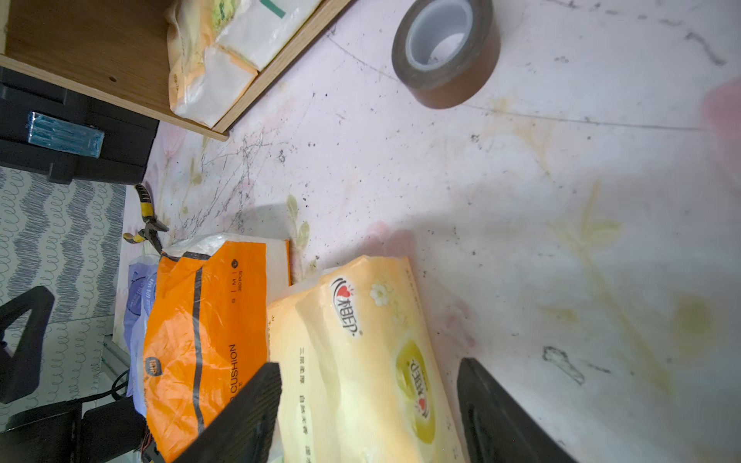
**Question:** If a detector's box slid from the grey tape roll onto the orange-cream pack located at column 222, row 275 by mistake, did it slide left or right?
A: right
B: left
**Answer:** B

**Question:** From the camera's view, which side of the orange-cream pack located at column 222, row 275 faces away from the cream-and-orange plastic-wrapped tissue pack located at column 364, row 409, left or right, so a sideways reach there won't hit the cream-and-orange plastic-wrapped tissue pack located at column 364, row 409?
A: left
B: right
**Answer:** A

